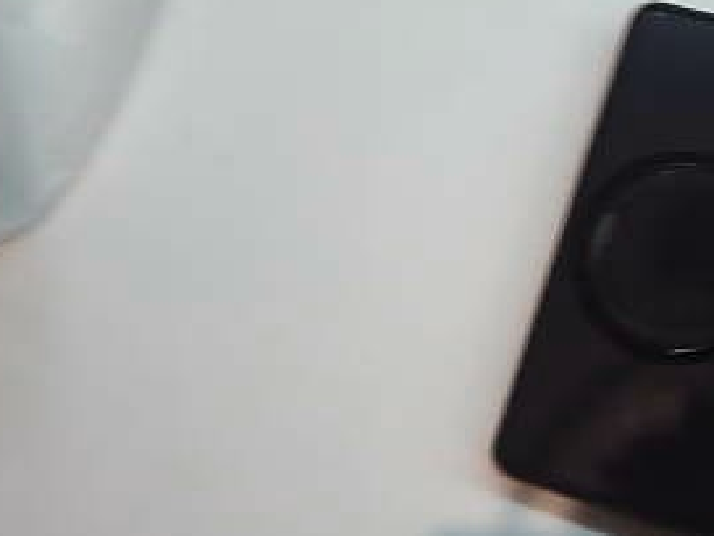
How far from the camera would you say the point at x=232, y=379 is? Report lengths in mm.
382 millimeters

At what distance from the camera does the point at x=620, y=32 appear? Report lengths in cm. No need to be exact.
36 centimeters

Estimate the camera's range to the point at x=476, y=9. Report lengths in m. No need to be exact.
0.37 meters

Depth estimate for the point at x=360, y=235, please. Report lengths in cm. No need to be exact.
38 centimeters

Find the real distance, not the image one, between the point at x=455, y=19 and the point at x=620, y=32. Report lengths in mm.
53 millimeters

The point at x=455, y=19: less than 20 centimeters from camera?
No

